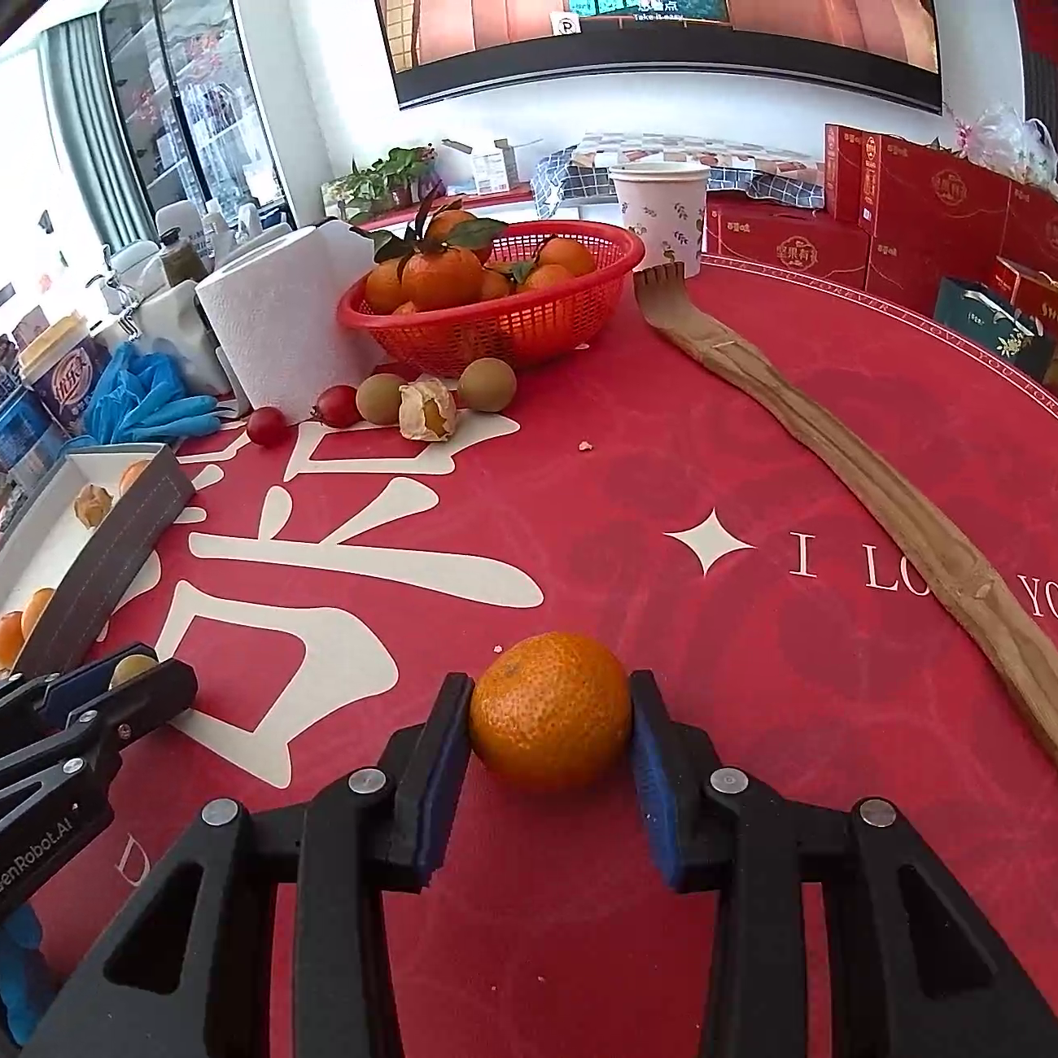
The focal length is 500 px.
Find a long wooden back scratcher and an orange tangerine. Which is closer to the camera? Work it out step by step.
Long wooden back scratcher: pixel (911, 522), depth ≈ 13.9 cm
Orange tangerine: pixel (550, 710), depth ≈ 9.5 cm
Comparison: 9.5 < 13.9
Closer to the camera: orange tangerine
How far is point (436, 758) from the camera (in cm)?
8.3
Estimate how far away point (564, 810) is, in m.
0.111
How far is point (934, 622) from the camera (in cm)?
12.3
